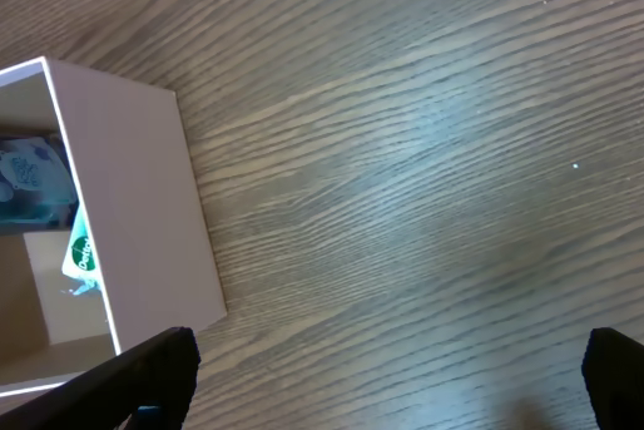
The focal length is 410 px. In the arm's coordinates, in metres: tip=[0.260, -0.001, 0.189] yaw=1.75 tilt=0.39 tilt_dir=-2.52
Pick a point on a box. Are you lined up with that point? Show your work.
Box: at (58, 331)
Going straight down, the gripper lands at: (434, 231)
Error right in the image ≈ -0.335 m
Error up in the image ≈ -0.104 m
Image right, in the arm's axes = (cos(yaw), sin(yaw)) = (cos(1.75), sin(1.75)) = (-0.178, 0.984)
Image up, in the arm's axes = (-sin(yaw), cos(yaw)) = (-0.984, -0.178)
Move = error right × image right + error up × image up = -0.335 × (-0.178, 0.984) + (-0.104) × (-0.984, -0.178) = (0.162, -0.311) m
Goal = tip + move = (0.260, -0.001) + (0.162, -0.311) = (0.422, -0.312) m
Distance to move = √(0.162² + (-0.311)²) = 0.351 m
Lined up (within 0.02 m)? 0.351 ≥ 0.02, so no
